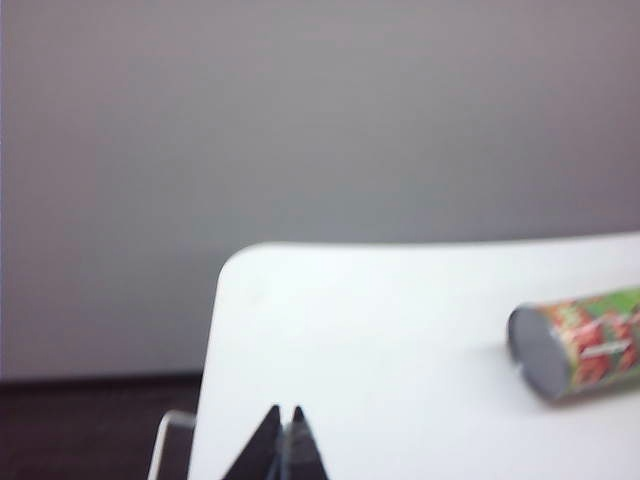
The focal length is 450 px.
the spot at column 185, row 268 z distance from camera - 0.93 meters
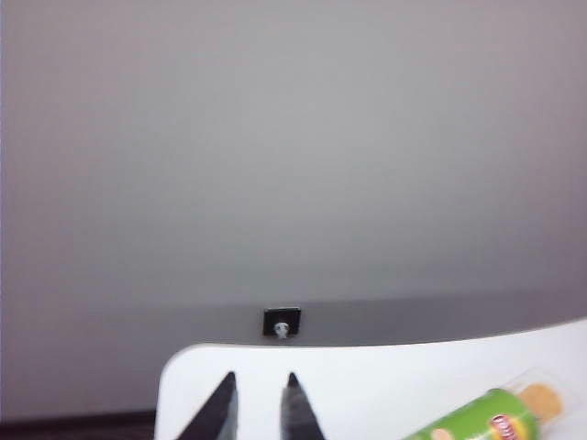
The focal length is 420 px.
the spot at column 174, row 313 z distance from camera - 0.93 meters
